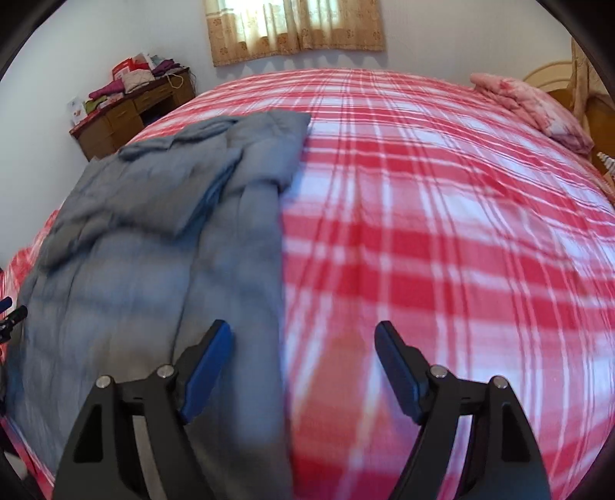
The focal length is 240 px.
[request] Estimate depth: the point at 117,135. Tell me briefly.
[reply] About 116.7cm from the camera.
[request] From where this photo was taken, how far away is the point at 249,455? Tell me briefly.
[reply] 8.1cm or so.
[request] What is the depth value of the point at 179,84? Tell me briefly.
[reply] Roughly 159.0cm from the viewpoint.
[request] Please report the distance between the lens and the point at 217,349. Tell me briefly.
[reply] It's 9.6cm away.
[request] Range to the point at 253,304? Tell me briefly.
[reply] About 12.8cm.
